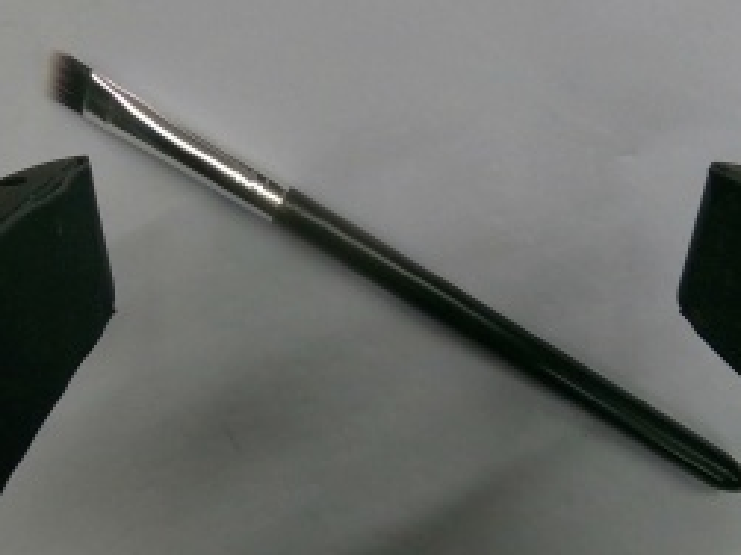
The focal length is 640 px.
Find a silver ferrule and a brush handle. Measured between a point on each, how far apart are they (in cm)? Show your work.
Silver ferrule: pixel (113, 107), depth ≈ 11.7 cm
Brush handle: pixel (302, 214), depth ≈ 11.8 cm
Difference across the image ≈ 3.9 cm
Depth difference = 11.8 − 11.7 = 0.1 cm
Total distance = √(difference across the image² + depth difference²) = √(3.9² + 0.1²) = 3.9 cm
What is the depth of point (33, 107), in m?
0.12
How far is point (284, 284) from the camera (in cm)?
11.9
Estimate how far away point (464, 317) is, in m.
0.12
